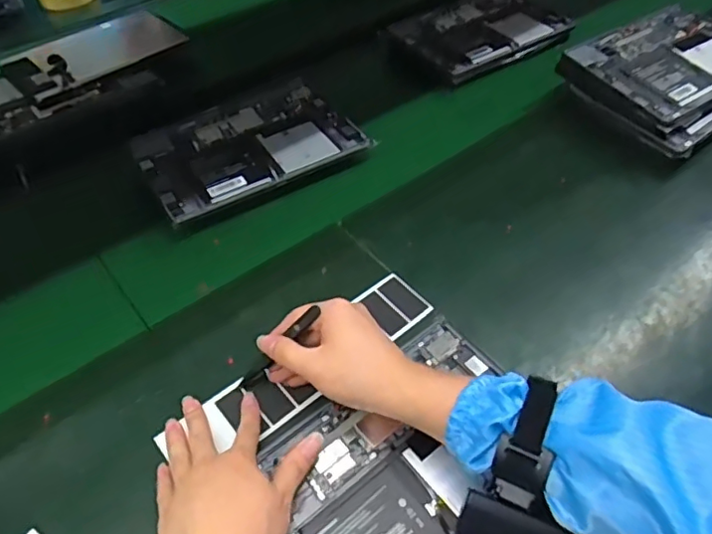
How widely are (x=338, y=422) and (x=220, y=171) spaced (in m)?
0.331

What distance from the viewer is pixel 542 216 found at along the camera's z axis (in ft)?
2.133

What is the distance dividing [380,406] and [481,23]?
67.3cm

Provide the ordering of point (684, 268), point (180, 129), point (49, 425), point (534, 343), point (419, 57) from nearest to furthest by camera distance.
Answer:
point (49, 425), point (534, 343), point (684, 268), point (180, 129), point (419, 57)

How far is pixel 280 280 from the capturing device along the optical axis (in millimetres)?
571

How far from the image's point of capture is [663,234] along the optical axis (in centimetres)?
64.5

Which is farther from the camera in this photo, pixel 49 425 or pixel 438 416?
pixel 49 425

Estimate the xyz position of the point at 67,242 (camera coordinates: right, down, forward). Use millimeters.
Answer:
(-354, -30, 699)

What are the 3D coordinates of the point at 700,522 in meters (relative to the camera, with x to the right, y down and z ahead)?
(0.188, 0.140, 0.320)

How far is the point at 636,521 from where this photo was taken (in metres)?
0.345

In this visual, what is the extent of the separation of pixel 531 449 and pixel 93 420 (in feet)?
1.140

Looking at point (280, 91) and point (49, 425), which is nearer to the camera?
point (49, 425)

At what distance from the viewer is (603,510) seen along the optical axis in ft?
1.160

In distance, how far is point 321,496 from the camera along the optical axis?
0.433 m

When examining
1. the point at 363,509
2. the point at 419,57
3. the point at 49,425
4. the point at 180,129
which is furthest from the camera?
the point at 419,57

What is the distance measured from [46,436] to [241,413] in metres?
0.158

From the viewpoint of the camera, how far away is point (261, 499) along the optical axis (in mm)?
381

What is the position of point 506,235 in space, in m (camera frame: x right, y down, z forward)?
(0.163, -0.035, 0.625)

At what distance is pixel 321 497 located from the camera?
0.433 meters

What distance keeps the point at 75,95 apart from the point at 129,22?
85.2cm

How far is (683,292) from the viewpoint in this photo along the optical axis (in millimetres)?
587

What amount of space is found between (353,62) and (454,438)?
67.4 cm

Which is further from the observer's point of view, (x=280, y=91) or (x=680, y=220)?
(x=280, y=91)
